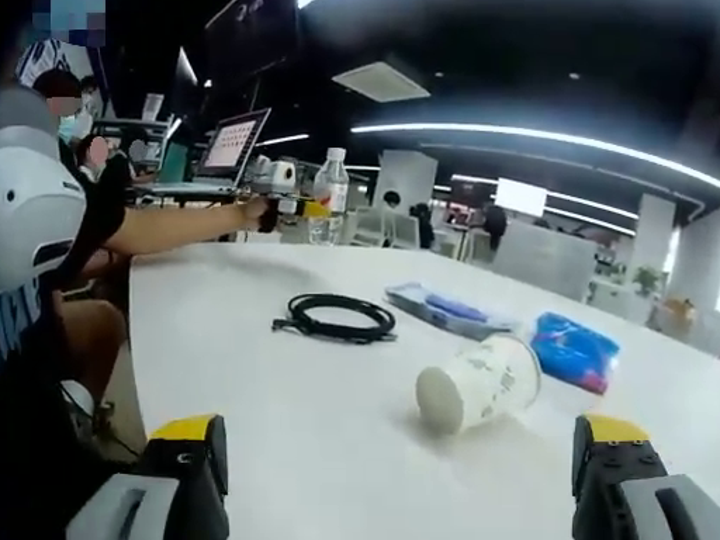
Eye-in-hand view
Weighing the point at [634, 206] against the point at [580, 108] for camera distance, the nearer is the point at [580, 108].
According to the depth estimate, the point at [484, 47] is 213 cm from the camera.
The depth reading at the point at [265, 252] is 71 cm.
